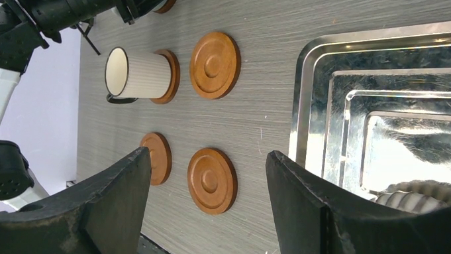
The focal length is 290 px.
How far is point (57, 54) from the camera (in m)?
0.914
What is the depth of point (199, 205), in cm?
49.2
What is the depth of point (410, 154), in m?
0.283
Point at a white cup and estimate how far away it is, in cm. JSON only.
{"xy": [138, 70], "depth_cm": 49.0}
